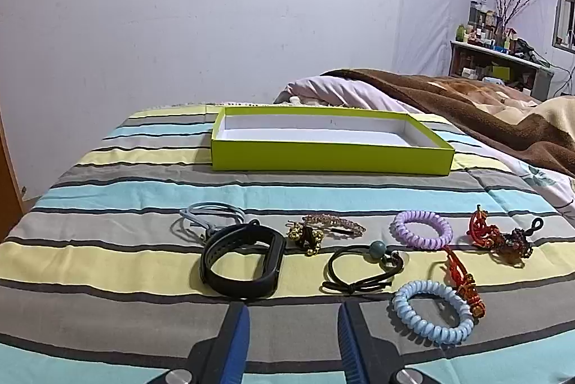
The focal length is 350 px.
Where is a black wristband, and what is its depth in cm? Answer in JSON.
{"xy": [226, 239], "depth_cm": 24.4}
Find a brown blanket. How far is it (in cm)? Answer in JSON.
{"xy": [570, 135], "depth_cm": 65.3}
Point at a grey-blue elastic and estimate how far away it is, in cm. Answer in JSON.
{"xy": [232, 209], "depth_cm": 29.2}
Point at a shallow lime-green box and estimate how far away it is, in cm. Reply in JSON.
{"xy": [335, 128], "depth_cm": 49.5}
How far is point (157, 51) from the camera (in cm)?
117.1
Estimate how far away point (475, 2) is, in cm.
203.4
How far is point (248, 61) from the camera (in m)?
1.418
